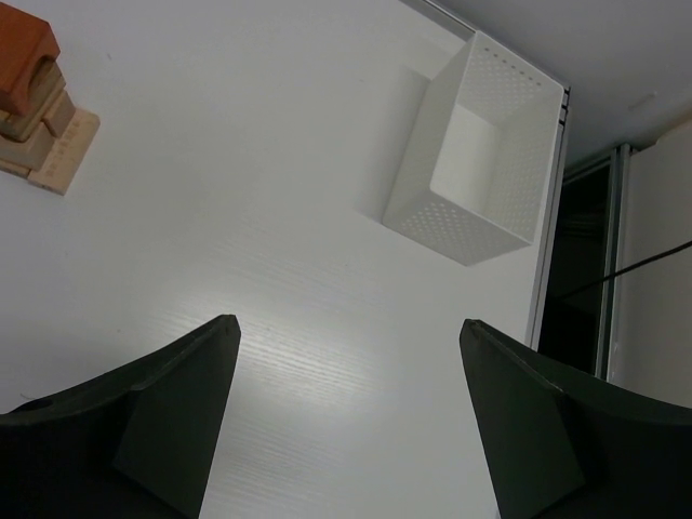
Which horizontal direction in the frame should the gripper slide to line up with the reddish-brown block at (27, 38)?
left
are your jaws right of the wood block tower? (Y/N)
Y
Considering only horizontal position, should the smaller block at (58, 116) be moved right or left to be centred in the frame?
right
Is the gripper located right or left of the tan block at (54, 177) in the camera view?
right
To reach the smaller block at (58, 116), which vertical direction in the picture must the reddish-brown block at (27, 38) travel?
down
